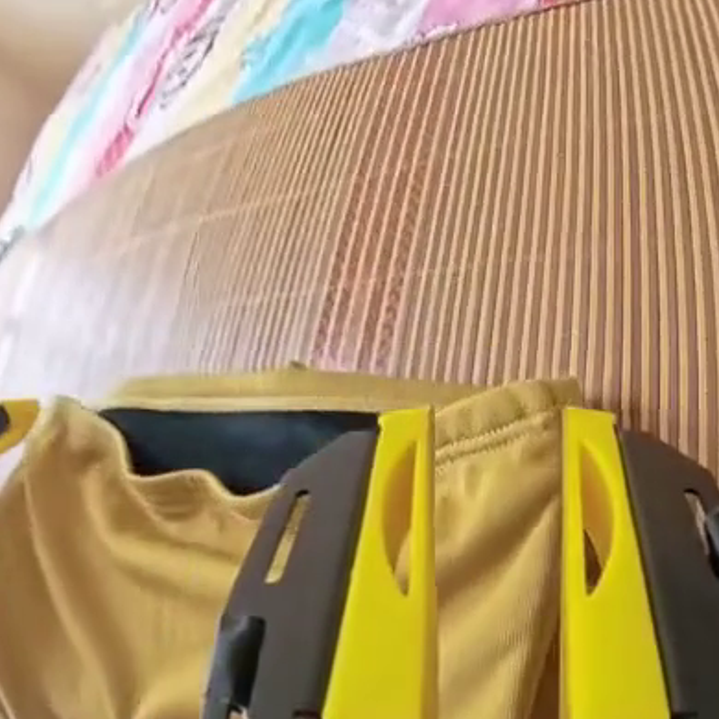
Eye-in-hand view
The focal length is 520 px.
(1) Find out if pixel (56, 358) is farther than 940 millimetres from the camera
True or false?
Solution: False
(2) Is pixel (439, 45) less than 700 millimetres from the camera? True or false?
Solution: True
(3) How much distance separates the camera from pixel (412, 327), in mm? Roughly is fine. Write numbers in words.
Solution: Two hundred ninety-five millimetres
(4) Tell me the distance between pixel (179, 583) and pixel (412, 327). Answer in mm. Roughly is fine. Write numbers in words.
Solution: Two hundred three millimetres
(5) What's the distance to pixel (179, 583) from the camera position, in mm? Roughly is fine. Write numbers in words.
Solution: Two hundred eighty-five millimetres
